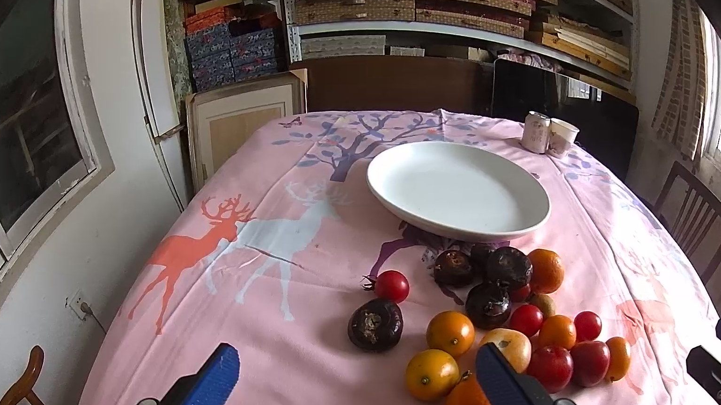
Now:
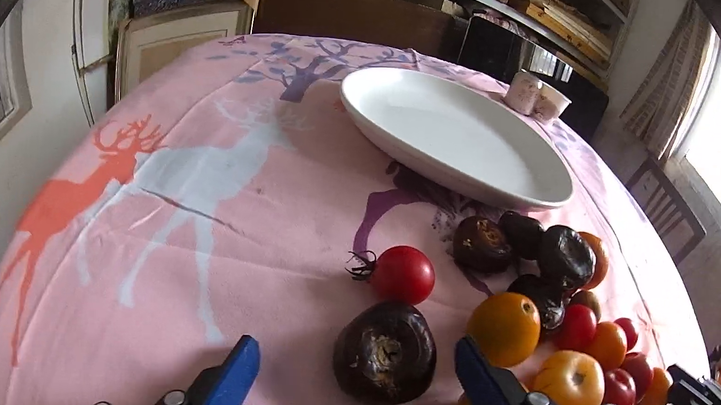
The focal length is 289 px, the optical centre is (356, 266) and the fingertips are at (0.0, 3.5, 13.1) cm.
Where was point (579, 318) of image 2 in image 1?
[523, 310]
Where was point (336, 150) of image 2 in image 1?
[366, 216]
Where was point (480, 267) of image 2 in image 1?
[452, 282]
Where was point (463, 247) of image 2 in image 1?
[436, 270]
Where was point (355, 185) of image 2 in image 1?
[375, 239]
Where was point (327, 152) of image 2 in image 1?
[359, 218]
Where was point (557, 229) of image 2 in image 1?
[501, 250]
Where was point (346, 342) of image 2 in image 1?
[353, 318]
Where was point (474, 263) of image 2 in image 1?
[447, 280]
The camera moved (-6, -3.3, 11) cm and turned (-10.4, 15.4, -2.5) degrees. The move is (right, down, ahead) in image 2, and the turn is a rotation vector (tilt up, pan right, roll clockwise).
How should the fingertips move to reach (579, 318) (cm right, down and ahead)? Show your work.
In image 1: (523, 310)
Lens distortion: too large to triangulate
Depth ≈ 13.7 cm
Right of the camera ≈ 13.8 cm
Down from the camera ≈ 3.2 cm
Offset = (right, down, depth) - fingertips = (13.8, 3.2, 13.7) - (0.0, 3.5, 13.1) = (13.8, -0.3, 0.6) cm
Between the fingers? no
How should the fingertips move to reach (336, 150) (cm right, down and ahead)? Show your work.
In image 1: (366, 216)
Lens distortion: small
With the camera's turn undone = (366, 216) rotated by (10.4, -15.4, 2.5) degrees = (289, 156)
Parallax in x = 289 - 336 = -47 px
Pixels from centre = 289 - 356 = -67 px
Depth = (focal length × move right - pixels from centre × move ahead) / parallax = (289 × (-6) - (-67) × 11) / (-47) = (-1734 - (-737)) / (-47) = -997 / (-47) = 21.2 cm
Right of the camera ≈ -1.5 cm
Down from the camera ≈ -9.0 cm
Offset = (right, down, depth) - fingertips = (-1.5, -9.0, 21.2) - (0.0, 3.5, 13.1) = (-1.5, -12.5, 8.1) cm
Between the fingers? no
